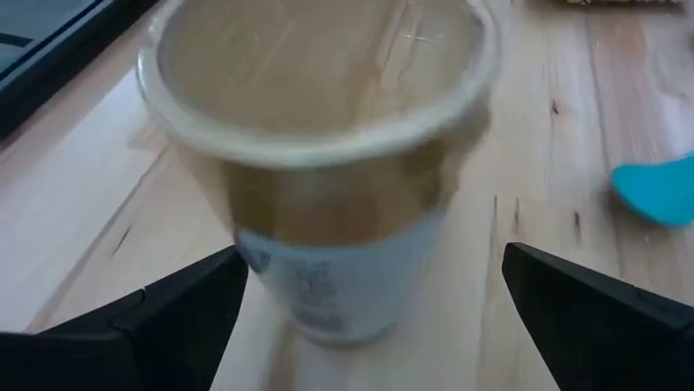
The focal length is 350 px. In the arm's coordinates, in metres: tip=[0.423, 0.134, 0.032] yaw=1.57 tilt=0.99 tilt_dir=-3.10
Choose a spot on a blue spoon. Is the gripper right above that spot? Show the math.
Blue spoon: pixel (654, 186)
Spot straight below the gripper: (380, 305)
Error right in the picture ≈ 0.130 m
Error up in the picture ≈ 0.051 m
Picture right, in the arm's axes = (cos(yaw), sin(yaw)) = (cos(1.57), sin(1.57)) = (0.001, 1.000)
Picture up, in the arm's axes = (-sin(yaw), cos(yaw)) = (-1.000, 0.001)
Move = error right * picture right + error up * picture up = 0.130 * (0.001, 1.000) + 0.051 * (-1.000, 0.001) = (-0.051, 0.130) m
New position = tip + move = (0.423, 0.134) + (-0.051, 0.130) = (0.372, 0.264) m
Distance to move = sqrt((-0.051)^2 + 0.130^2) = 0.140 m
Lined up (within 0.02 m)? 0.140 >= 0.02, so no
